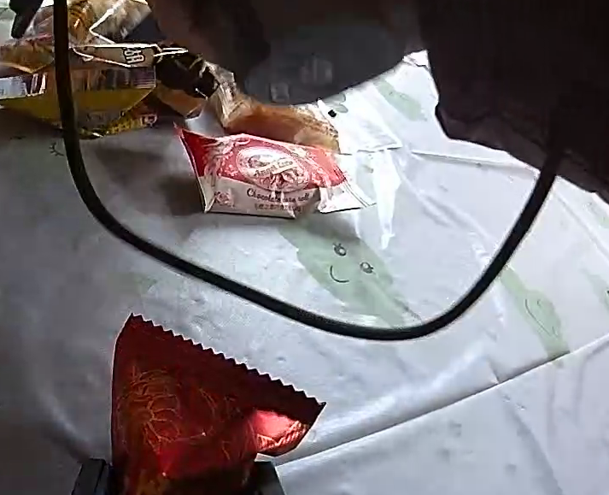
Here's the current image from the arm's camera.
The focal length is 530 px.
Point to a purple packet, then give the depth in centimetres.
This photo doesn't show any purple packet.
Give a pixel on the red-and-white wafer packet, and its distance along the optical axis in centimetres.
<271, 171>, 23.1 centimeters
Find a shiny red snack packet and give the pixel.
<190, 474>
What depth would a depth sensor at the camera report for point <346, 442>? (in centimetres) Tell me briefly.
Roughly 15.9 centimeters from the viewpoint.
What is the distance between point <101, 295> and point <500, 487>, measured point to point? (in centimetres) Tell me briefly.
It comes to 16.1 centimeters.
